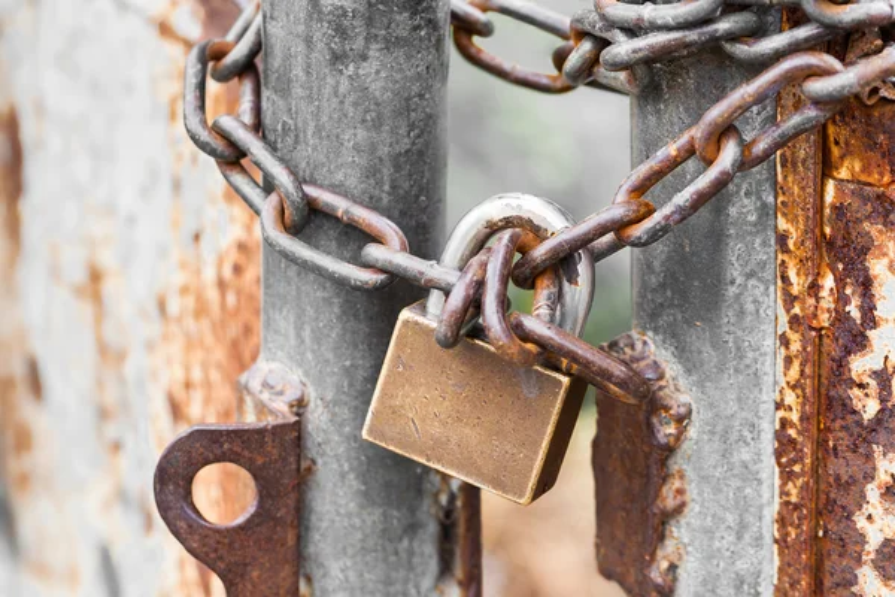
[request] How far does the camera sit from the point at <129, 45>? Measure in mm.
[reply] 705 millimetres
[request] Which lies at the greater depth: the padlock shackle seen at <534, 223> or the point at <148, 166>?
[reply] the point at <148, 166>
[request] Straight-line distance, the padlock shackle seen at <534, 223> to the point at <60, 141>? Measure in mm.
[reply] 305 millimetres
[request] between the point at <742, 491> and the point at <60, 141> which is further from camera
[reply] the point at <60, 141>
[request] Looking at this photo, what's the depth of the brass padlock seen at <479, 382>? Measure in mm.
[reply] 532 millimetres
